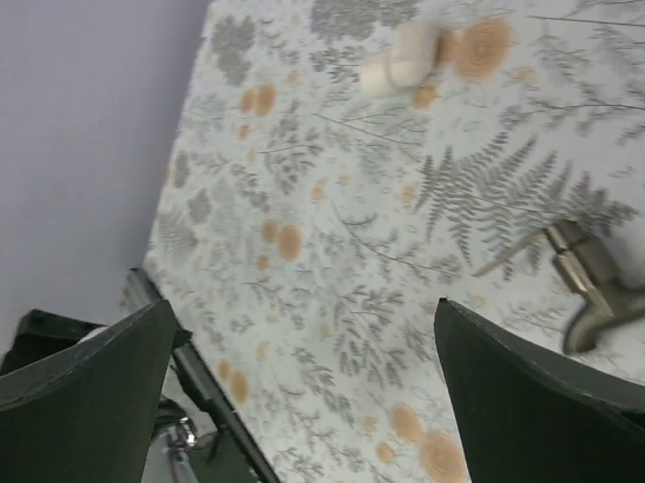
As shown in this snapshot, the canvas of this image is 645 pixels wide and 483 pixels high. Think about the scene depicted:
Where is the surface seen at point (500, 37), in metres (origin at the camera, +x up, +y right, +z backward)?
(0.148, 0.129, -0.341)

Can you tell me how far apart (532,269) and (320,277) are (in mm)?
214

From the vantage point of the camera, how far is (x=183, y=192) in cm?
71.3

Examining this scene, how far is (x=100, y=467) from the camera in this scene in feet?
0.310

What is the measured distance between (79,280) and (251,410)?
0.466 meters

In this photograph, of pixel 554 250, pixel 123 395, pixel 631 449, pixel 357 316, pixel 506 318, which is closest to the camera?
pixel 631 449

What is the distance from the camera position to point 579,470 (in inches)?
2.84

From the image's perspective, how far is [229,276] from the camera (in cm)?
60.1

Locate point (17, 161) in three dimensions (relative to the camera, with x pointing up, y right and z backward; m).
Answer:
(0.119, -0.457, -0.677)

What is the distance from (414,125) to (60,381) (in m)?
0.357

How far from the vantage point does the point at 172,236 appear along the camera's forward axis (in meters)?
0.731

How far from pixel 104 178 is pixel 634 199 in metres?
0.742

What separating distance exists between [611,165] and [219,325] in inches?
18.93

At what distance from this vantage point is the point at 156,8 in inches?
27.59

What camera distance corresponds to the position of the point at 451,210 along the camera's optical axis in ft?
1.192

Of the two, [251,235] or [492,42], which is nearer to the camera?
[492,42]

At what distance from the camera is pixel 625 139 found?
27.9cm

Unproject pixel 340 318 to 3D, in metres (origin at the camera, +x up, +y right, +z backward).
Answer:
(-0.075, 0.017, -0.446)

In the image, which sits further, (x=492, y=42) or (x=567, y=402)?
(x=492, y=42)

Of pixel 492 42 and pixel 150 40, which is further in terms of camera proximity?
pixel 150 40

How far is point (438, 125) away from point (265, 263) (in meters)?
0.258

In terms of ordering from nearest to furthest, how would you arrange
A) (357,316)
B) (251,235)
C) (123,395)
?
(123,395) → (357,316) → (251,235)

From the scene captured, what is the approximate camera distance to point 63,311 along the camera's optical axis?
2.706 ft
